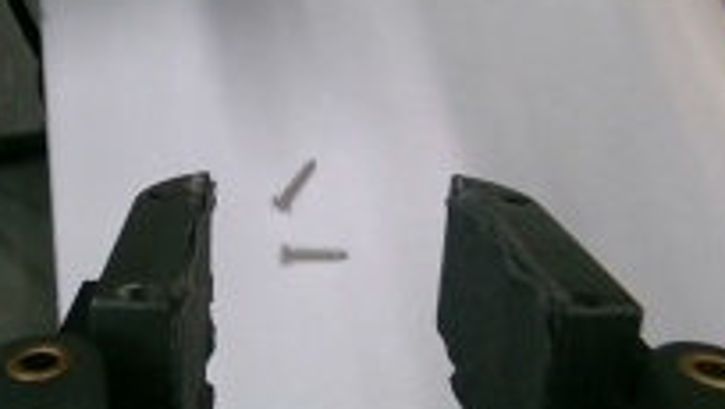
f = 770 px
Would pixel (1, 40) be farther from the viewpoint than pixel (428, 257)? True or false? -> True.
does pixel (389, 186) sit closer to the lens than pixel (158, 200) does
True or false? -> False.
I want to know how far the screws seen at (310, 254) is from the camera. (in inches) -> That's 11.3 inches.
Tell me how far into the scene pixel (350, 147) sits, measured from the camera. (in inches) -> Somewhere near 12.1 inches.
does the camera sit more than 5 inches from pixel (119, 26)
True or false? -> True.
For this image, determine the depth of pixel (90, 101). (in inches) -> Pixel (90, 101) sits about 12.2 inches away.
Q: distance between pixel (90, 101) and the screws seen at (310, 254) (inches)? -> About 4.5 inches.
